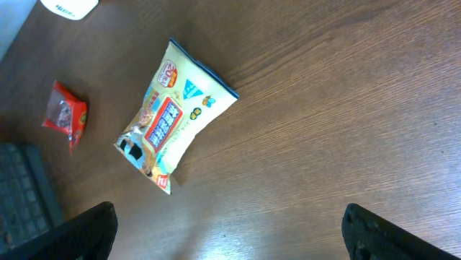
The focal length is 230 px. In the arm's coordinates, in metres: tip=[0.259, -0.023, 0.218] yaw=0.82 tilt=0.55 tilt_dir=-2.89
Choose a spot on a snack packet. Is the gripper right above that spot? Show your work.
Snack packet: at (189, 96)
Where the gripper would land: (312, 135)
Gap right in the image ≈ -0.165 m
Gap up in the image ≈ 0.047 m
Image right, in the arm's axes = (cos(yaw), sin(yaw)) = (cos(0.82), sin(0.82)) = (0.682, 0.731)
Image up, in the arm's axes = (-sin(yaw), cos(yaw)) = (-0.731, 0.682)
Move = gap right × image right + gap up × image up = -0.165 × (0.682, 0.731) + 0.047 × (-0.731, 0.682) = (-0.147, -0.089) m
Target = tip + move = (0.259, -0.023) + (-0.147, -0.089) = (0.112, -0.112) m
Length of the move = √((-0.147)² + (-0.089)²) = 0.172 m
Lined up (within 0.02 m)? 0.172 ≥ 0.02, so no
